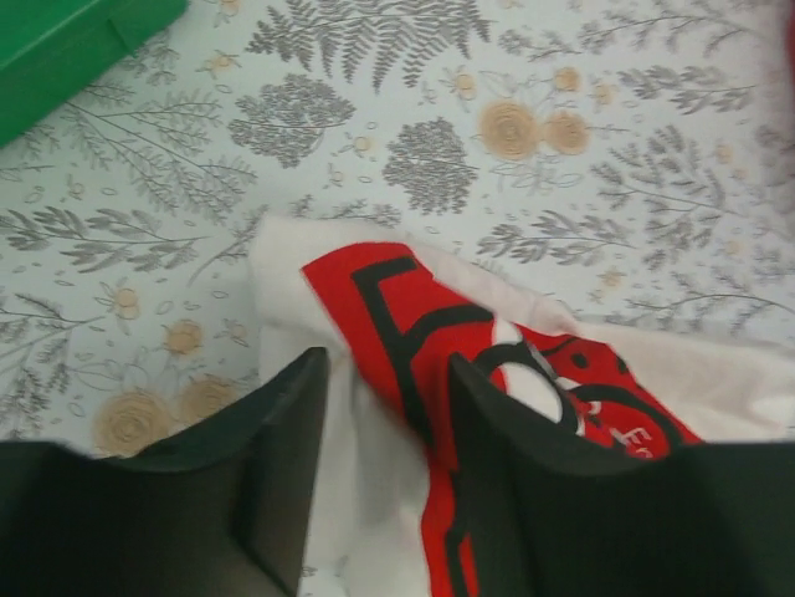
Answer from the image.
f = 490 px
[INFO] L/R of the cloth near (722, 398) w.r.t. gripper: right
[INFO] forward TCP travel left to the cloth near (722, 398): 0.07 m
